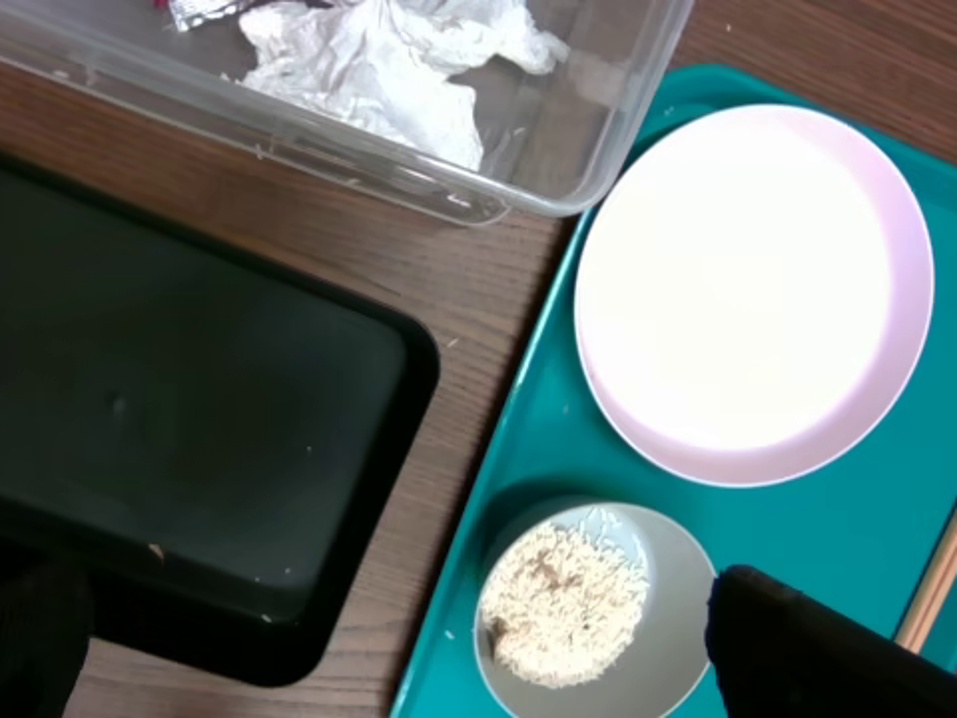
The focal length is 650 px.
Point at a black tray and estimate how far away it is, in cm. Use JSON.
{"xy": [78, 389], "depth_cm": 31.0}
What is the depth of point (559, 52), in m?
0.29
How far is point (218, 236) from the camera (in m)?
0.31
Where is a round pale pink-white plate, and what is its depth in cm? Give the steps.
Pixel: (752, 296)
Opposite edges: (753, 106), (753, 485)
Span in pixels = 485 − 106 = 379 px
True span ≈ 18.8 cm
Distance from the camera = focal length × true span ÷ span in pixels = 650 × 18.8 ÷ 379 = 32.2 cm
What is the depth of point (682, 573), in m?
0.33
